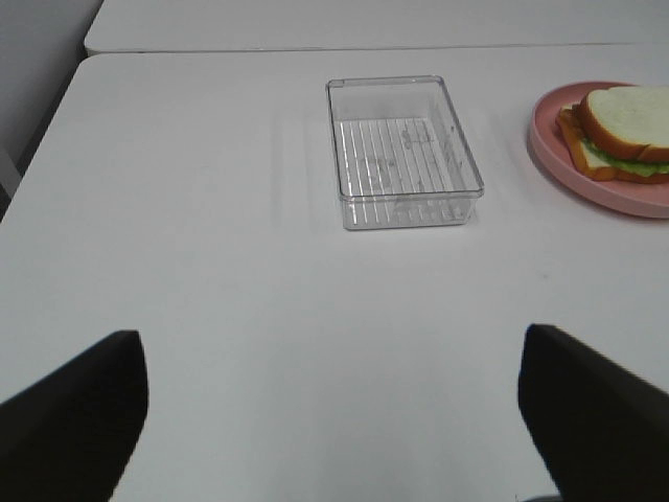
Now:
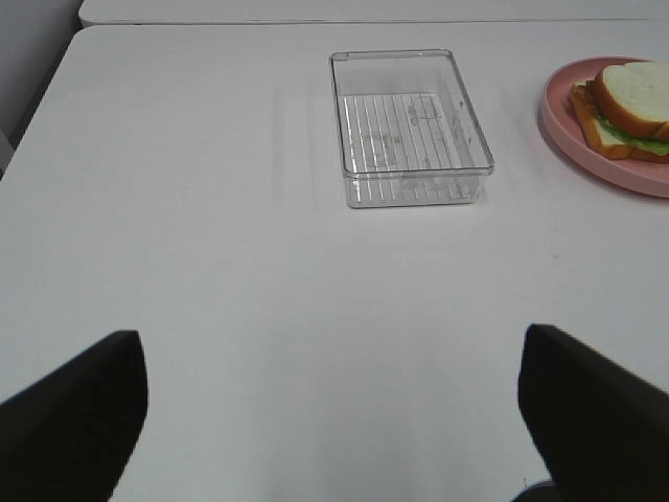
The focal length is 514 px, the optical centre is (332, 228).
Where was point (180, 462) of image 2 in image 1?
[183, 479]
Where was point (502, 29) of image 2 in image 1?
[492, 55]
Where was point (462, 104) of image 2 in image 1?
[453, 128]
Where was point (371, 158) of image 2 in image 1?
[366, 181]
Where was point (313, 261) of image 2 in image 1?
[311, 282]
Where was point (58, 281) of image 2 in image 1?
[65, 304]
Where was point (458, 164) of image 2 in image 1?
[450, 187]
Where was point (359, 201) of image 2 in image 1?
[354, 223]
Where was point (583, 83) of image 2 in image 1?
[570, 107]
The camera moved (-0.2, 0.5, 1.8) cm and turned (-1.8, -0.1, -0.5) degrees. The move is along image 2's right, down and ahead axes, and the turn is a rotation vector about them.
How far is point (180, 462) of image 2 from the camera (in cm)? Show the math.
Match in image 1: (183, 479)
Lens distortion: small
With the camera's turn undone = (183, 479) rotated by (1.8, 0.1, 0.5) degrees = (184, 458)
Shift in x = 184 - 180 = 4 px, too small to triangulate
Depth ≈ 33.6 cm
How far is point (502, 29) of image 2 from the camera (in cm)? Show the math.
Match in image 1: (492, 55)
Lens distortion: small
With the camera's turn undone = (492, 55) rotated by (1.8, 0.1, 0.5) degrees = (496, 38)
Shift in y = 38 - 29 = 9 px, too small to triangulate
Depth ≈ 69.2 cm
